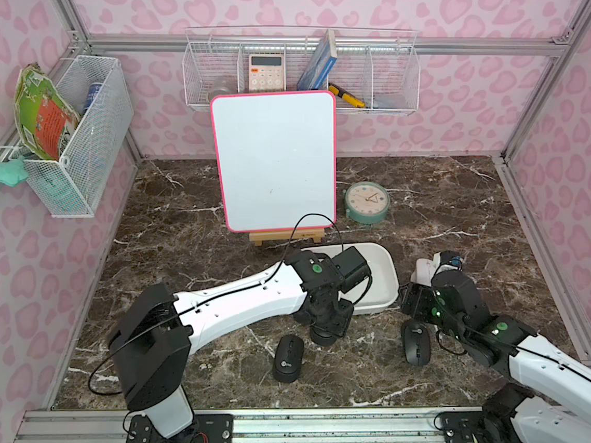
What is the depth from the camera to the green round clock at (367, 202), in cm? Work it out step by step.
Edge pixels: (367, 181), (367, 224)
Real span ≈ 12.5 cm
Span in the image = 224 - 181 = 43 px
Focal length ≈ 390 px
Depth = focal length · real span / span in the image = 390 · 12.5 / 43 = 113.4 cm
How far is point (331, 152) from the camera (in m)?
0.91
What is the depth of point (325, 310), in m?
0.66
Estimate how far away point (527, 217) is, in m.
1.11
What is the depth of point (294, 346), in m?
0.85
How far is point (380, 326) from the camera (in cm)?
88.7
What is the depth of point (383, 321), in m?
0.90
